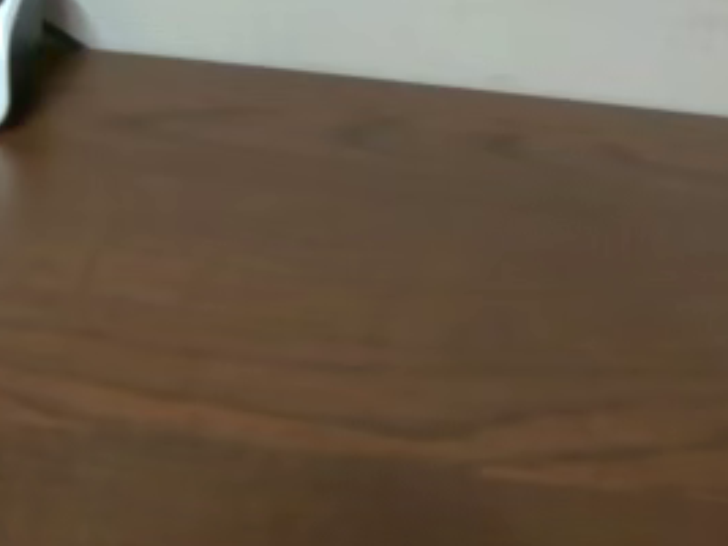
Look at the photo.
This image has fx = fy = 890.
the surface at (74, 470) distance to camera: 30.5 cm.
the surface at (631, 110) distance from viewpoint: 61.5 cm.
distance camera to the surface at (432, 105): 58.7 cm.
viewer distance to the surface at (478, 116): 57.9 cm.
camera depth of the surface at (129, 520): 29.3 cm.
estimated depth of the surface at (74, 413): 32.5 cm.
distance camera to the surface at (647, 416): 36.6 cm.
